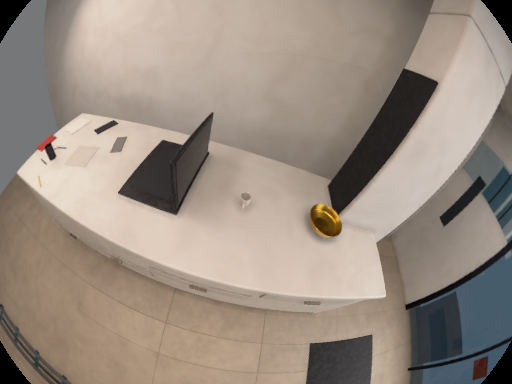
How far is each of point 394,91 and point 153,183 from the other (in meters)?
1.632

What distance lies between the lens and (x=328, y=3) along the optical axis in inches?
28.52

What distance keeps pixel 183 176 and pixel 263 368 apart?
5.823 feet

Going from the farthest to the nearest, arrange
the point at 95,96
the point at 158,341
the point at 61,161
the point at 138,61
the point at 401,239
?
the point at 401,239 > the point at 95,96 > the point at 138,61 > the point at 158,341 > the point at 61,161

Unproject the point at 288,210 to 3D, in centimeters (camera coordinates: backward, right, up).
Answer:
(-115.6, 21.4, -12.2)

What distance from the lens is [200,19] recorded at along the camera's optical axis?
36.49 inches

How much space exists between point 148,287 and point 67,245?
1.168 meters

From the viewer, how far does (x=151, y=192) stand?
2.994ft

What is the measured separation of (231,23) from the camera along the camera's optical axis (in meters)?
0.961

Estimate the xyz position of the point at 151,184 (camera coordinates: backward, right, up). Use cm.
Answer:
(-94.7, -62.9, 4.5)

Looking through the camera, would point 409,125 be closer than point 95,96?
Yes

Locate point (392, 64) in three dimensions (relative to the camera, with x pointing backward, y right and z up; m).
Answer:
(-0.943, 1.192, 1.114)

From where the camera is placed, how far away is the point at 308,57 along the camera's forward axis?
1111 mm

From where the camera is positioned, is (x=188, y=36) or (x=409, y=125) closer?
(x=409, y=125)

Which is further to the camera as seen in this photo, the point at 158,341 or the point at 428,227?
the point at 428,227

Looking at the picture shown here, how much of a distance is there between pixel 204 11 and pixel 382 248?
3.968 meters

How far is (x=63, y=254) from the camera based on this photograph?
1.049 m

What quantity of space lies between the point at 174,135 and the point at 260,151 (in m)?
0.894

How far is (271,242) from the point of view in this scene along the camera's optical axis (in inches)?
37.87

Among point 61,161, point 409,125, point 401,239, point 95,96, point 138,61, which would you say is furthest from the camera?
point 401,239

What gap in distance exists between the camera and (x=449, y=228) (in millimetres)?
1505

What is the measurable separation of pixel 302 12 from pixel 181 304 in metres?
2.662

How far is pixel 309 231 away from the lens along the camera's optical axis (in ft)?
3.569
